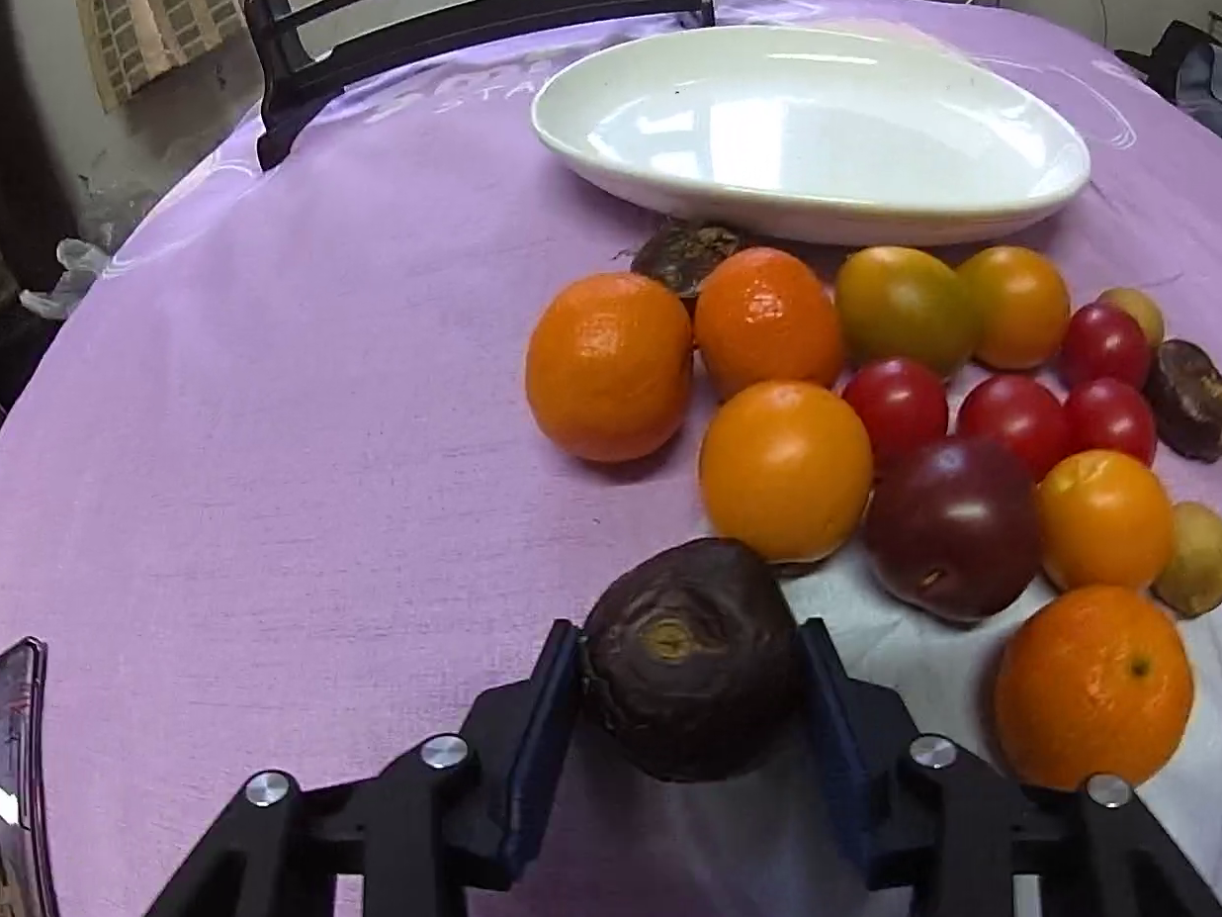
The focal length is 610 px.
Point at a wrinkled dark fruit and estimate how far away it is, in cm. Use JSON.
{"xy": [697, 687], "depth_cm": 10.1}
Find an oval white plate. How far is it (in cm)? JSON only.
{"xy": [791, 134], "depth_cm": 25.2}
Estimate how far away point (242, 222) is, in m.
0.262
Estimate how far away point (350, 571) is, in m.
0.140
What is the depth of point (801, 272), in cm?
14.0
